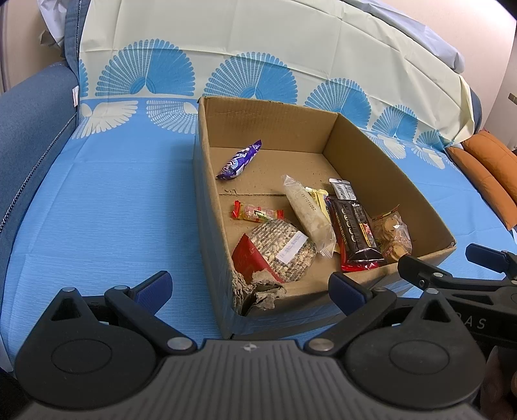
The picture puts the long pale bag at a depth of 29.2 cm.
The distance from the camera to the dark chocolate bar located at <355, 231> is 29.7 cm.
The 3D distance between the blue patterned cloth located at <107, 210> and the long pale bag located at <309, 213> comes to 29.4 cm.
The long pale bag has a width of 3.1 cm.
Between the purple wrapper and the red-ended candy bar located at <257, 212>, the one closer to the camera is the red-ended candy bar.
The cardboard box sits 35.0 cm from the camera.
